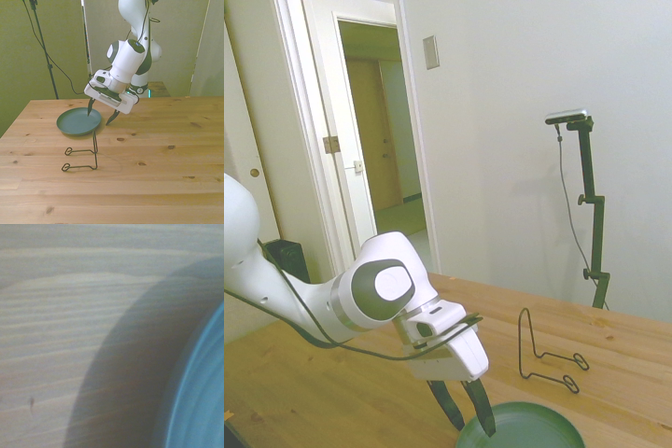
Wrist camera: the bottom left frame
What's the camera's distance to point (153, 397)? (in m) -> 0.169 metres
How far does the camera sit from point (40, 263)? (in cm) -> 15.2 centimetres
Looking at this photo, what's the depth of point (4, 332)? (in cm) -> 14.3 centimetres
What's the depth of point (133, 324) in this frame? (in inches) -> 6.6 inches
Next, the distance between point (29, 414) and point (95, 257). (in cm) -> 6.0 centimetres
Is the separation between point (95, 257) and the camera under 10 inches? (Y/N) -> Y
